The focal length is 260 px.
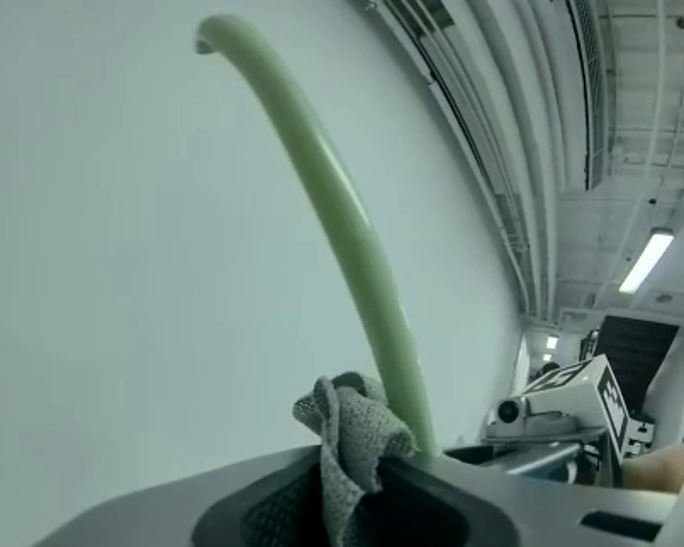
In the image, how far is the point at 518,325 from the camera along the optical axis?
3.782 metres

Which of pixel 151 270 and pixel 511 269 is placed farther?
pixel 511 269

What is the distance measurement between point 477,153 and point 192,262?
174.9 cm

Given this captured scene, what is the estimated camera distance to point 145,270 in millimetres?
419

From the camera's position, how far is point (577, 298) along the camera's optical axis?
300.1 centimetres

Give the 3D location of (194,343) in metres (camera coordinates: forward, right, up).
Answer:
(0.482, -0.313, -0.139)

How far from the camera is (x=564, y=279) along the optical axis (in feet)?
9.263

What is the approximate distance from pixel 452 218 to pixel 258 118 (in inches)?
46.28

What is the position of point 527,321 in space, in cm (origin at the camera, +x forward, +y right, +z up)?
(404.9, 340.1, -76.9)

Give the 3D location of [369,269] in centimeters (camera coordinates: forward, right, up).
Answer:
(9.6, 1.0, 0.2)

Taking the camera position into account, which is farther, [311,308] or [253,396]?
[311,308]

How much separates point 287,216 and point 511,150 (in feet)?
4.636

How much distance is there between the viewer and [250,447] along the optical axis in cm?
55.4

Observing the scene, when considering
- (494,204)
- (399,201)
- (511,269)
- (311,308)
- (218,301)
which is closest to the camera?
(218,301)

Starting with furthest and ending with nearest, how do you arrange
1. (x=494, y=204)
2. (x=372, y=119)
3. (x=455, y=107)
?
(x=494, y=204) → (x=455, y=107) → (x=372, y=119)

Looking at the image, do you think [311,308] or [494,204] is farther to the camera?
[494,204]

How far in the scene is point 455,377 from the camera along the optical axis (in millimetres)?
1647

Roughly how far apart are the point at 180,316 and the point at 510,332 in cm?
388.2

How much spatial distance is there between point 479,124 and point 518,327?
375.4 centimetres

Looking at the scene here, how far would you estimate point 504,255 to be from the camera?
2.478 meters

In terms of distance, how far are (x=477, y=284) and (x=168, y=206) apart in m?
1.957

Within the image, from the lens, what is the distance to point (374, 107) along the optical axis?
0.909m

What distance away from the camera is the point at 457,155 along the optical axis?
1.476 m
